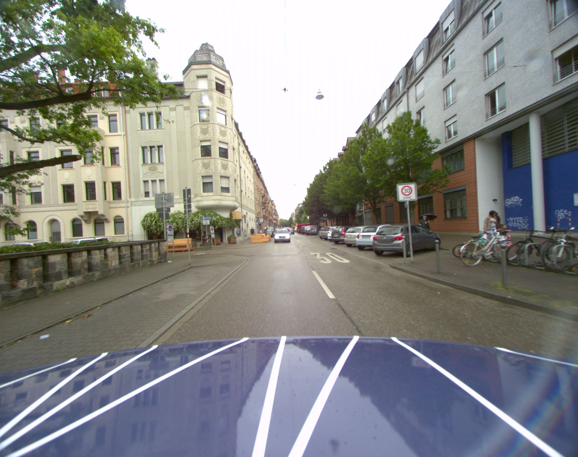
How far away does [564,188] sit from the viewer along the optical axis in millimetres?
11449

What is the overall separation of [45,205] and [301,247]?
27.5 metres

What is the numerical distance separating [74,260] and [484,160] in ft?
76.3

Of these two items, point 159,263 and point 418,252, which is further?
point 418,252

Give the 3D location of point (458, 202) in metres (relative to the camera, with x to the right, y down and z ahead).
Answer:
(13.91, -2.09, 17.93)

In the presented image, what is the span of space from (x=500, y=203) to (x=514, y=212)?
160cm

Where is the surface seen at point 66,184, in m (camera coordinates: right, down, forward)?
(-23.48, -4.61, 22.14)

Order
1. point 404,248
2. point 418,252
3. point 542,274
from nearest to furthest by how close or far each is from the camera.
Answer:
point 542,274
point 404,248
point 418,252

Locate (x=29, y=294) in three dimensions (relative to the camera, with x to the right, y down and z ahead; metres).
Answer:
(-6.05, 1.52, 4.85)

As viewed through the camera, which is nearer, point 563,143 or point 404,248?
point 404,248

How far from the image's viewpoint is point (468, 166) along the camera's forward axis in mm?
16426

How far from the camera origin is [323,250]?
1469 cm

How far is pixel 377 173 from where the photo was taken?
1908cm

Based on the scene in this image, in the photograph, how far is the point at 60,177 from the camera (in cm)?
2209

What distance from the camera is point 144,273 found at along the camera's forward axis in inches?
322

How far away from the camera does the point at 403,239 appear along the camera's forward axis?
7.70m

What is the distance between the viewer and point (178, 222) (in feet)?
69.4

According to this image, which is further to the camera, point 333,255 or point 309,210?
point 309,210

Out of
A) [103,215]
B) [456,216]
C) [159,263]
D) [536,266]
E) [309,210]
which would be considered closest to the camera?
[536,266]

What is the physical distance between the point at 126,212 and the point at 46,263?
20400 mm

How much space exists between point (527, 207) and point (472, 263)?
38.0 feet

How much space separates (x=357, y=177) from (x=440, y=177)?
8239mm

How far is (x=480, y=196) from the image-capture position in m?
15.8
